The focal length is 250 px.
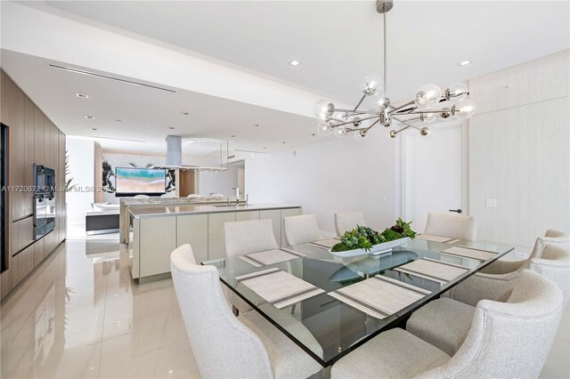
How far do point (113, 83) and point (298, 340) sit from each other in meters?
3.13

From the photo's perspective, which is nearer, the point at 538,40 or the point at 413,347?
the point at 413,347

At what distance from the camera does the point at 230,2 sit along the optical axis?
73.0 inches

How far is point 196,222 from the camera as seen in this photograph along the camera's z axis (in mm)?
3553

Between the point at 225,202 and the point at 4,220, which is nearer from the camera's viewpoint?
the point at 4,220

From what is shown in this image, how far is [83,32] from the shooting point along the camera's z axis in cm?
236

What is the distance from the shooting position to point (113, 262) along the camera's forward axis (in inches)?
161

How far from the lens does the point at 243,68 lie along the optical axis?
3.21 m

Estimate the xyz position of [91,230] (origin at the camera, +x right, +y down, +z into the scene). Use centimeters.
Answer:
(-490, 105, 625)

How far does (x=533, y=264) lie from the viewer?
1132 millimetres

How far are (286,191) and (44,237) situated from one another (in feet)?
17.2

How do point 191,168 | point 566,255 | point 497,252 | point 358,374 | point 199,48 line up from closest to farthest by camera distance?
point 358,374, point 566,255, point 497,252, point 199,48, point 191,168

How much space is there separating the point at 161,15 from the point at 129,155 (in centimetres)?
884

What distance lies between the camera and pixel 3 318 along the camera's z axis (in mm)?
2291

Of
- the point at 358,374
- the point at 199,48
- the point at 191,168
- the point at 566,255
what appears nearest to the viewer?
the point at 358,374

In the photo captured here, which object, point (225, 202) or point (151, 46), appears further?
point (225, 202)

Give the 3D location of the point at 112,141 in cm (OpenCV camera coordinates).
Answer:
(-479, -132, 687)

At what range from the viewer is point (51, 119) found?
418 cm

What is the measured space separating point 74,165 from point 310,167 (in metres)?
6.70

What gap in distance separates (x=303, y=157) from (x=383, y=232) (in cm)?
471

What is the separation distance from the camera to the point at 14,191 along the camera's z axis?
282 cm

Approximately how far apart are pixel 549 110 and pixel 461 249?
217cm

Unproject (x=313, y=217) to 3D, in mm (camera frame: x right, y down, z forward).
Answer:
(324, 324, 2859)
